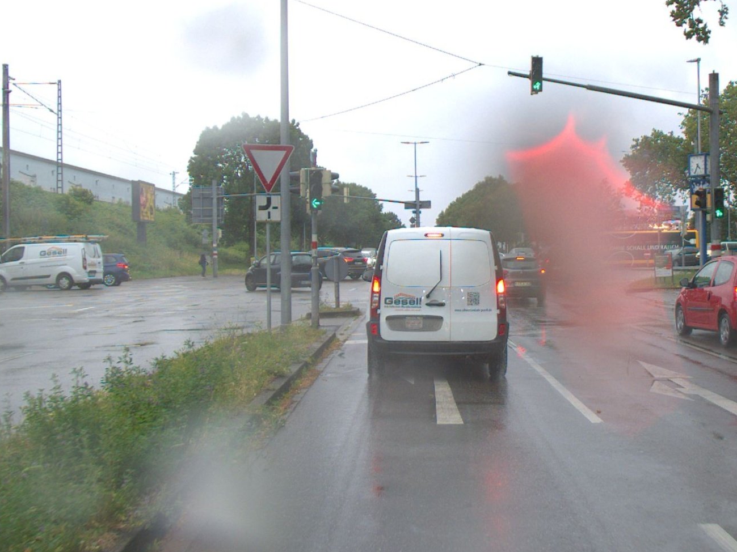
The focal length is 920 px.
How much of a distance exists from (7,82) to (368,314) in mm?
47333

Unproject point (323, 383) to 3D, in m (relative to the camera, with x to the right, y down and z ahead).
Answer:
(-0.52, 1.20, 10.79)

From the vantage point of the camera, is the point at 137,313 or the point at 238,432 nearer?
the point at 238,432

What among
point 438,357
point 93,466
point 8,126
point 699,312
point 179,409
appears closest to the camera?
point 93,466

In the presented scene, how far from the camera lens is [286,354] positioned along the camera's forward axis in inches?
456

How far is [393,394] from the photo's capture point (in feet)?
34.8

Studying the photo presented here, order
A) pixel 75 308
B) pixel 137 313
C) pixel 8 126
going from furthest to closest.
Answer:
pixel 8 126
pixel 75 308
pixel 137 313

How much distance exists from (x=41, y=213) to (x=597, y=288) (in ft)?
124

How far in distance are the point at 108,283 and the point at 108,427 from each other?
36.2 metres

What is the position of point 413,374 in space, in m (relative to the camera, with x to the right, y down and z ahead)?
(0.53, 1.09, 10.68)

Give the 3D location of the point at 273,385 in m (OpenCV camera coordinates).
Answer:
(-0.95, 1.05, 9.30)

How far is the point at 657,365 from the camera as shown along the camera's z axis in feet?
40.3

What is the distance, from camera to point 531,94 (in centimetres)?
2224

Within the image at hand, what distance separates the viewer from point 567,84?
2278 cm

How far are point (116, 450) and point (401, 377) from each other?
6018 millimetres

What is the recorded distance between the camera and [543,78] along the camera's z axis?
2231 cm

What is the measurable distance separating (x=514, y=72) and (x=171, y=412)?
1808 cm

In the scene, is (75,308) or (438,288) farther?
(75,308)

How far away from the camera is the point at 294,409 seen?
29.7ft

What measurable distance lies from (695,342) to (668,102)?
11.0 m

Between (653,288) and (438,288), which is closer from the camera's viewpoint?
(438,288)

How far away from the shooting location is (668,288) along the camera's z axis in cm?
3306

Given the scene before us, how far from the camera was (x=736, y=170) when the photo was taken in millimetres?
21447
